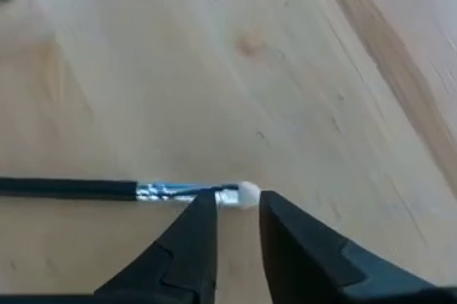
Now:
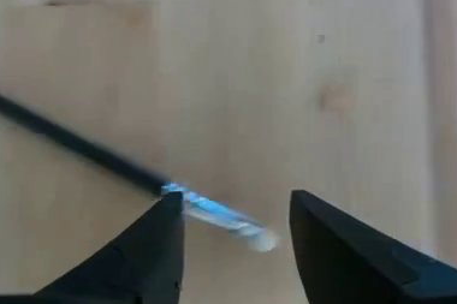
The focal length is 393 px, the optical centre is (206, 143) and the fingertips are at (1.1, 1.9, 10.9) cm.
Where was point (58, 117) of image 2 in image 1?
[11, 172]
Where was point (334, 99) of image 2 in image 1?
[253, 39]
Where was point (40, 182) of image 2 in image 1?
[12, 231]
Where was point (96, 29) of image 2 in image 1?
[14, 80]
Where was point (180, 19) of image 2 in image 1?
[84, 36]
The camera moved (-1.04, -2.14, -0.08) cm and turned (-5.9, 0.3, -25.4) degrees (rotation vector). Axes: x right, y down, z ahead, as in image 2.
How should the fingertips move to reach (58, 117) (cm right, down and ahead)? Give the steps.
Match in image 1: (11, 172)
Lens distortion: small
Without the rotation = (11, 172) rotated by (5.9, -0.3, 25.4) degrees = (22, 45)
Parallax in y = 45 − 117 = -72 px
Pixels from centre = 45 − 143 = -98 px
Depth = (focal length × move down − pixels from centre × move ahead) / parallax = (393 × (-2.14) − (-98) × (-0.08)) / (-72) = (-841.02 − 7.84) / (-72) = -848.86 / (-72) = 11.8 cm
Right of the camera = (x − centre x) × depth / focal length = (58 − 206) × 11.8 / 393 = -4.4 cm
Down from the camera = (y − centre y) × depth / focal length = (117 − 143) × 11.8 / 393 = -0.8 cm
From the fingertips = (right, down, depth) − fingertips = (-4.4, -0.8, 11.8) − (1.1, 1.9, 10.9) = (-5.5, -2.7, 0.9) cm
Would the fingertips close on that exact spot? no
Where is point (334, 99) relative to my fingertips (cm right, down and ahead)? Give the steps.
Match in image 1: (253, 39)
Lens distortion: small
Without the rotation = (253, 39) rotated by (5.9, -0.3, 25.4) degrees = (303, 27)
Parallax in y = 27 − 99 = -72 px
Pixels from centre = 27 − 143 = -116 px
Depth = (focal length × move down − pixels from centre × move ahead) / parallax = (393 × (-2.14) − (-116) × (-0.08)) / (-72) = (-841.02 − 9.28) / (-72) = -850.3 / (-72) = 11.8 cm
Right of the camera = (x − centre x) × depth / focal length = (334 − 206) × 11.8 / 393 = 3.8 cm
Down from the camera = (y − centre y) × depth / focal length = (99 − 143) × 11.8 / 393 = -1.3 cm
From the fingertips = (right, down, depth) − fingertips = (3.8, -1.3, 11.8) − (1.1, 1.9, 10.9) = (2.7, -3.2, 0.9) cm
Would the fingertips close on that exact spot? no
